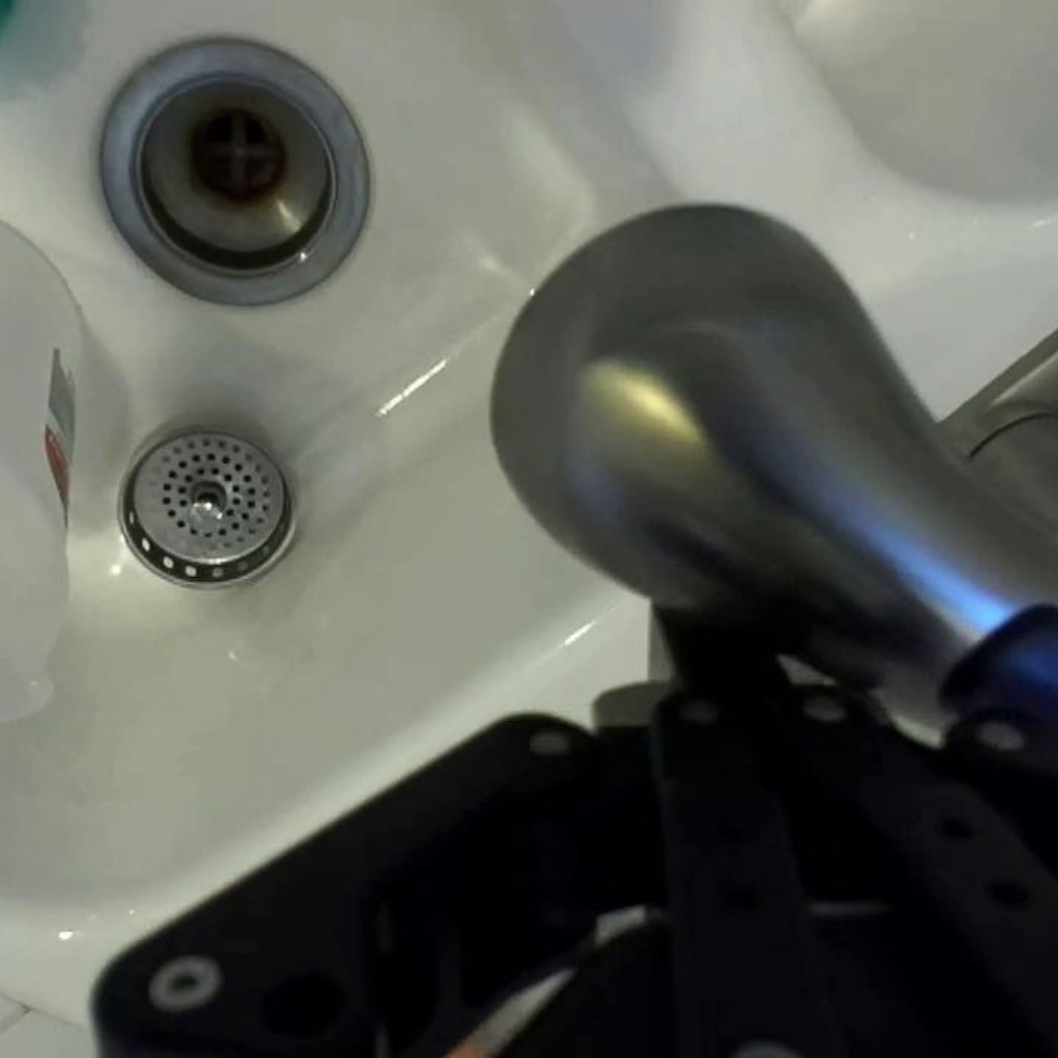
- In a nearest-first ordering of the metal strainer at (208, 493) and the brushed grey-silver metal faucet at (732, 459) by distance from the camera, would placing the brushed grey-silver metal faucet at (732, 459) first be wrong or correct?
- correct
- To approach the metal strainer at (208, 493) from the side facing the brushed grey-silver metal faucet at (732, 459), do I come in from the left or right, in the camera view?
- right
